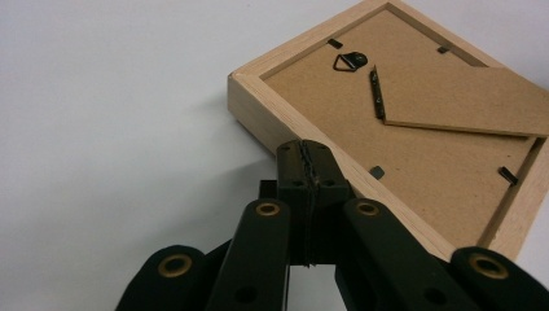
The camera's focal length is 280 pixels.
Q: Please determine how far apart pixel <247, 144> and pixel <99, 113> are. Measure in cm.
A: approx. 7.3 cm
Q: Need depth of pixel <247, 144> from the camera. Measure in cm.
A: approx. 13.6 cm
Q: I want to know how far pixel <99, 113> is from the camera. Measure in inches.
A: approx. 5.3 in
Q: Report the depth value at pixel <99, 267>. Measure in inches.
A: approx. 4.0 in
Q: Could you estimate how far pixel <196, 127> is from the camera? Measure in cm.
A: approx. 13.7 cm
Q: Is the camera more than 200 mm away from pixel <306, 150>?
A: no
